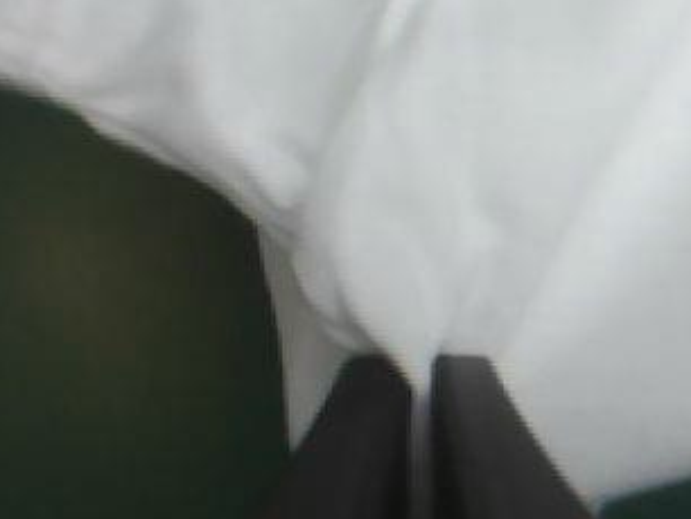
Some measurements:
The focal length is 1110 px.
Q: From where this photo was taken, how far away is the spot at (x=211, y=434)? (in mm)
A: 253
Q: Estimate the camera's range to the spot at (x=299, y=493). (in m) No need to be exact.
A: 0.09
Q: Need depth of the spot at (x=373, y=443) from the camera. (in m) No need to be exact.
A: 0.10
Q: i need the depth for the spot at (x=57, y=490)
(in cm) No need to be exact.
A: 26
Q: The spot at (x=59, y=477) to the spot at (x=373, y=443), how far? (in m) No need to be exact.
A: 0.18
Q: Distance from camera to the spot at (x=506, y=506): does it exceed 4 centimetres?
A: yes
